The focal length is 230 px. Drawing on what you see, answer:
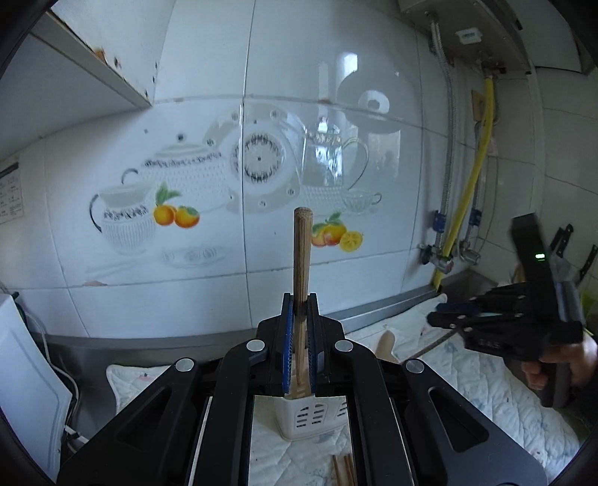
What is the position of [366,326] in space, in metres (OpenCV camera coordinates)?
(0.132, 0.171, 0.436)

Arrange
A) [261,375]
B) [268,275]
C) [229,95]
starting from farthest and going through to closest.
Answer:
[268,275], [229,95], [261,375]

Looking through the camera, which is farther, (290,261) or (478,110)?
(478,110)

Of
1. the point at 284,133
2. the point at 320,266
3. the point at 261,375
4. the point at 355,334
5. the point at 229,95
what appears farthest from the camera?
the point at 355,334

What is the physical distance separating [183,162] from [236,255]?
149 millimetres

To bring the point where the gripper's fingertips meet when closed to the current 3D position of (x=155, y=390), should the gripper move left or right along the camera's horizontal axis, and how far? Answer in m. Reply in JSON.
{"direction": "left", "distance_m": 0.042}

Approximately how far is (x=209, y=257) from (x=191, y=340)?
152mm

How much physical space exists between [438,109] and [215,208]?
0.473m

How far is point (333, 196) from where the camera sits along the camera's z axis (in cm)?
34.7

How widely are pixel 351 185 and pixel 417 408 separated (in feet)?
1.112

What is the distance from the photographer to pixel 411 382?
54 mm

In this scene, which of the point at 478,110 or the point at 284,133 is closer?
the point at 284,133

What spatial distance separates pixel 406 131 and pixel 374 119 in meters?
0.078

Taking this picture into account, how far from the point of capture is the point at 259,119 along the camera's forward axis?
0.272 meters

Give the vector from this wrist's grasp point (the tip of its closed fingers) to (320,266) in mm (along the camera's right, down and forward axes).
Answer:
(31, 5, 249)

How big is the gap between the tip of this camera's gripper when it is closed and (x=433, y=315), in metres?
0.174

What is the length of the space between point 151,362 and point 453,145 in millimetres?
679

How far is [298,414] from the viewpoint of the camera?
22.9 cm

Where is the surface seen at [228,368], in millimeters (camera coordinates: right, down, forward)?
(-23, 39, 62)

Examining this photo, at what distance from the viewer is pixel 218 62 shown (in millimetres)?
222

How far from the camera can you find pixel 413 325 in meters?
0.485

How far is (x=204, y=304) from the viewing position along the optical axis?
0.328 metres

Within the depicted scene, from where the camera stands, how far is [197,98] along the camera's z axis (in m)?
0.232

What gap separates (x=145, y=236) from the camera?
264 millimetres

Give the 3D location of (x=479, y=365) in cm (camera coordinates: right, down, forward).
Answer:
(40.7, 28.2, 35.0)

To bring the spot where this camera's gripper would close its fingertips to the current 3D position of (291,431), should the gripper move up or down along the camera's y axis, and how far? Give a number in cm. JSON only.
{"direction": "down", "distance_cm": 23.8}
